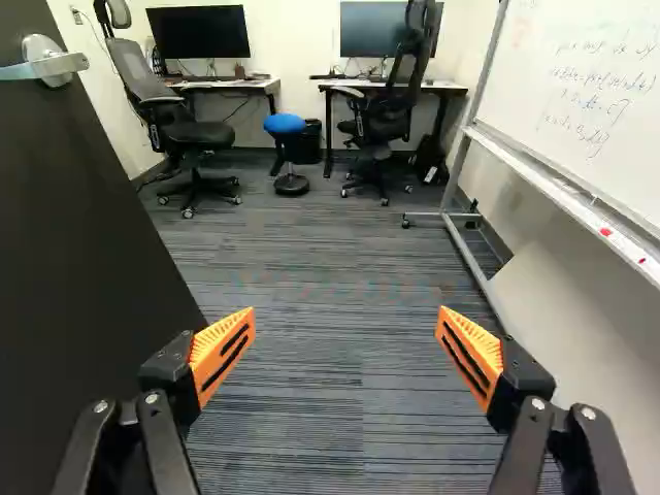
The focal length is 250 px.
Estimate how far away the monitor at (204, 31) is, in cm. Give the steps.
True size: about 80.6 cm
Edges: (153, 32), (247, 31)
Apparent size = sqrt((247 - 153)^2 + (32 - 31)^2) = 94 px
Distance = focal length * true size / apparent size = 250 * 80.6 / 94 = 214.4 cm
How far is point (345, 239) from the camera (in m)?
1.696
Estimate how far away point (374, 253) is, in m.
1.589
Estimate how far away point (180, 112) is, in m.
1.904
